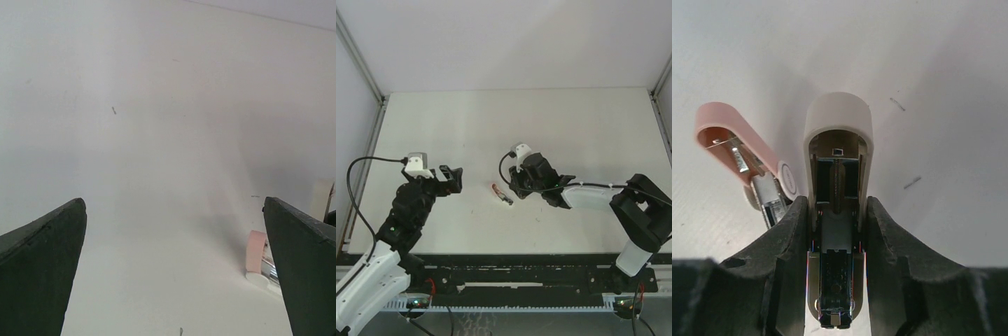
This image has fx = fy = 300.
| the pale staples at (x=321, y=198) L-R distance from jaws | 5.4 inches to the right |
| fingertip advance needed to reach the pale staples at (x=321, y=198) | 3.1 inches |
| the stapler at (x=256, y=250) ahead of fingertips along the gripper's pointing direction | 1.7 inches |
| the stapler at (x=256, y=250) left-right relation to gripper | Right |
